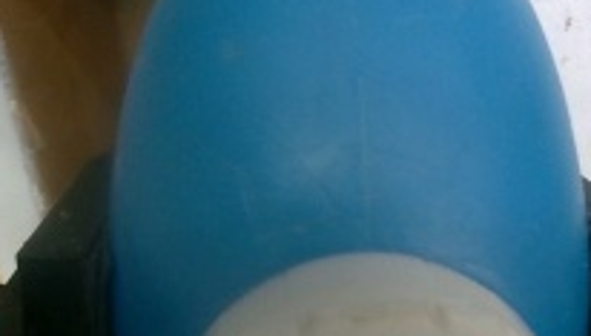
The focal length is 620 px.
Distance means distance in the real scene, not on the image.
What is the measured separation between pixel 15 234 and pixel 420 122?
0.450 meters

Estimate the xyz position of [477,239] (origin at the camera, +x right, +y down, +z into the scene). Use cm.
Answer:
(2.0, 0.8, 7.2)

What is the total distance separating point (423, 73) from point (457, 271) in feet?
0.074

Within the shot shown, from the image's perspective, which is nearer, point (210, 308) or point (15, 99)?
point (210, 308)

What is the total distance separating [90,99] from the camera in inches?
13.26

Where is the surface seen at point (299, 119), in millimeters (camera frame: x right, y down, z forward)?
(0, -6, 71)

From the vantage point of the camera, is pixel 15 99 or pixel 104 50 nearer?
pixel 15 99

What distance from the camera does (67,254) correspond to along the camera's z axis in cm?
7.2

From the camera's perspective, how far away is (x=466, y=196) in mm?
72

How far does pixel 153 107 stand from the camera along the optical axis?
77mm

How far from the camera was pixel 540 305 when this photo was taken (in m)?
0.075

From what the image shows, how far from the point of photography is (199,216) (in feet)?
0.236

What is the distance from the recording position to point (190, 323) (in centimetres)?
7.2

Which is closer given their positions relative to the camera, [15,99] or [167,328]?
[167,328]

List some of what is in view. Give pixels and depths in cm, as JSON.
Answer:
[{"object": "bottle", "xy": [348, 133], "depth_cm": 7.1}]

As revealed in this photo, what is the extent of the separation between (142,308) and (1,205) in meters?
0.427

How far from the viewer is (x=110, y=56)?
14.79 inches

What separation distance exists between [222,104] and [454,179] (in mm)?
28
